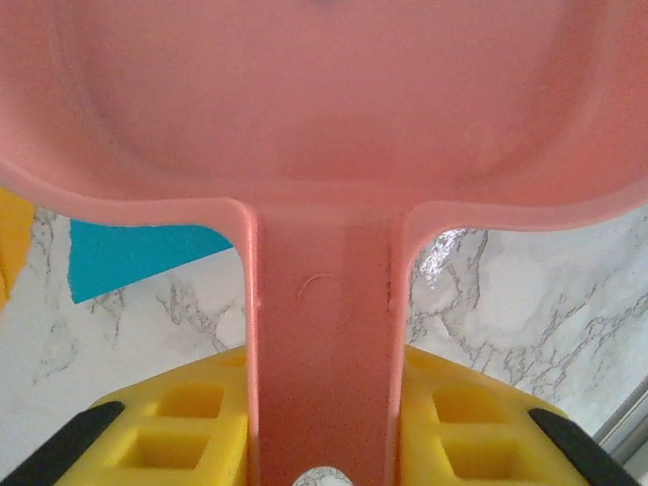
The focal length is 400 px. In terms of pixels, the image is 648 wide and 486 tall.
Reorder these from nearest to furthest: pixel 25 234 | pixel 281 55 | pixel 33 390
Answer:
1. pixel 281 55
2. pixel 25 234
3. pixel 33 390

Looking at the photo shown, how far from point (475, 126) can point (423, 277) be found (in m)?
0.058

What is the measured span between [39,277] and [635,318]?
220mm

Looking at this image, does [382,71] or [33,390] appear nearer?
[382,71]

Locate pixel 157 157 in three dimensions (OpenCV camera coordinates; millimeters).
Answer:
(-42, -21, 100)

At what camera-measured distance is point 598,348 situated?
15.4cm

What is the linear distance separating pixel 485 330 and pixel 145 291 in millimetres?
127

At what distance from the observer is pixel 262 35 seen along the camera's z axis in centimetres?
9.6

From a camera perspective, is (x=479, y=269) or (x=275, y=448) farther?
(x=479, y=269)

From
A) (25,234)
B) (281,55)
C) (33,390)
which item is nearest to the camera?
(281,55)

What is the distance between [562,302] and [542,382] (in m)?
0.038

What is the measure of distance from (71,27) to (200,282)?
0.083 meters

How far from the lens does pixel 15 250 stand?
13.6 cm

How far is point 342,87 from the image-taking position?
9.9 centimetres

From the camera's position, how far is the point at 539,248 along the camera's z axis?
0.136 metres

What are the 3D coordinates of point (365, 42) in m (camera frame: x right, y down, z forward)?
(0.010, -0.049, 0.097)

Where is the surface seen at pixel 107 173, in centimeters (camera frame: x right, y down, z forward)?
(-4.8, -1.5, 8.8)

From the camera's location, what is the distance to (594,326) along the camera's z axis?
0.490 feet

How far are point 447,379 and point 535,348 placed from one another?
0.105 metres

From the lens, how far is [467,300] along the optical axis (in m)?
0.144

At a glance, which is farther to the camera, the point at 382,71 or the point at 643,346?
the point at 643,346

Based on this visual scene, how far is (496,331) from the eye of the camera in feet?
0.492

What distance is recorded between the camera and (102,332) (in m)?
0.150
